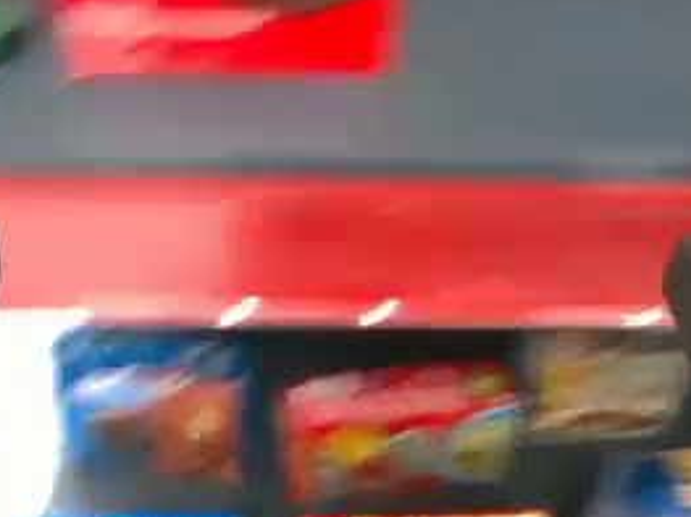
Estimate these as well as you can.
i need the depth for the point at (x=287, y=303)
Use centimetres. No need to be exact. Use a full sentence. Relative to the camera, the point at (x=287, y=303) sits at a depth of 24 centimetres.
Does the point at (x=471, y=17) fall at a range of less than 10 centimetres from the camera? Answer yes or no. No.
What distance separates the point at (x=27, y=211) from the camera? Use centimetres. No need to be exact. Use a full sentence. The point at (x=27, y=211) has a depth from the camera of 22 centimetres.
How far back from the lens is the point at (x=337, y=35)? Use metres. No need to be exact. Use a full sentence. The point at (x=337, y=35) lies at roughly 0.25 metres from the camera.
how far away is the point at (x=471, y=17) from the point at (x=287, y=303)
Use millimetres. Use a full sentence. The Euclidean distance from the point at (x=287, y=303) to the point at (x=471, y=17) measures 120 millimetres.
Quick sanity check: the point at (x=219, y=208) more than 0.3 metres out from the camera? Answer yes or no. No.
